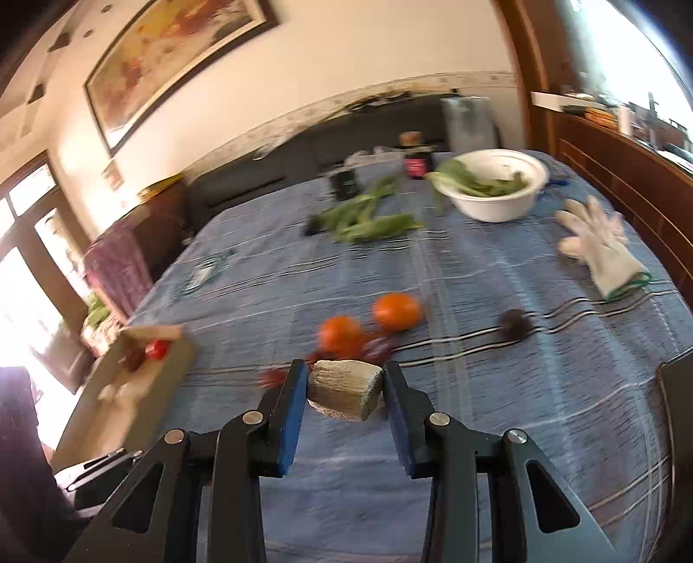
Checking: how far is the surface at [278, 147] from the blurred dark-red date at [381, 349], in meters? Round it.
1.37 m or so.
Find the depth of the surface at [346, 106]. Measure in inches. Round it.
Around 45 in.
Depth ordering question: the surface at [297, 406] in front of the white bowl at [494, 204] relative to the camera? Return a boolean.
True
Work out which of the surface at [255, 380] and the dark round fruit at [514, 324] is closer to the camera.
That would be the dark round fruit at [514, 324].
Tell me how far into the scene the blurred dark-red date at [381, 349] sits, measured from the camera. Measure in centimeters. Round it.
The depth is 19 cm.
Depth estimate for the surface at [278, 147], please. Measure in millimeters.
It's roughly 1212 mm from the lens.
